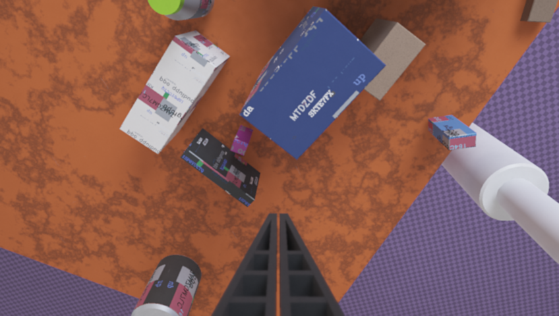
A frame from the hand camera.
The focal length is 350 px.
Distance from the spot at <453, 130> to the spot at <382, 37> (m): 0.150 metres
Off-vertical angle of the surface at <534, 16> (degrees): 90°
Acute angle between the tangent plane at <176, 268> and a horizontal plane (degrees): 90°
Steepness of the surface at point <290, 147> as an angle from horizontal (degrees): 0°
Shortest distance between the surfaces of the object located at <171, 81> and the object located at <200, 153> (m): 0.022 metres
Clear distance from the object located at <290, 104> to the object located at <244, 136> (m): 0.071 metres
